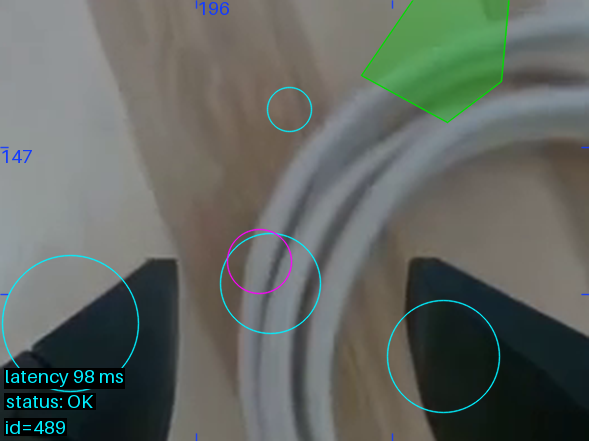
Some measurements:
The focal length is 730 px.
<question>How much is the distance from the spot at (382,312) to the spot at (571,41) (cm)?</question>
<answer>7.8 centimetres</answer>
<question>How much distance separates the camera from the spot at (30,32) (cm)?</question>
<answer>16.9 centimetres</answer>
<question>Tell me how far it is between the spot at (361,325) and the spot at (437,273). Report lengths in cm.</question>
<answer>8.1 centimetres</answer>
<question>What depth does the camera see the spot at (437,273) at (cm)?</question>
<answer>10.2 centimetres</answer>
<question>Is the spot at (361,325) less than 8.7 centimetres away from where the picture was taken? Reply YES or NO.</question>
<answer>NO</answer>
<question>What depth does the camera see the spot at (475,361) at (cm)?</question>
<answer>8.6 centimetres</answer>
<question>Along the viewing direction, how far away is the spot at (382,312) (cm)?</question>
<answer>18.2 centimetres</answer>
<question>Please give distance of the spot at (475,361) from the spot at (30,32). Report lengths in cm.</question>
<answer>13.4 centimetres</answer>
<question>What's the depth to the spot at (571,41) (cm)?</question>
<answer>17.2 centimetres</answer>
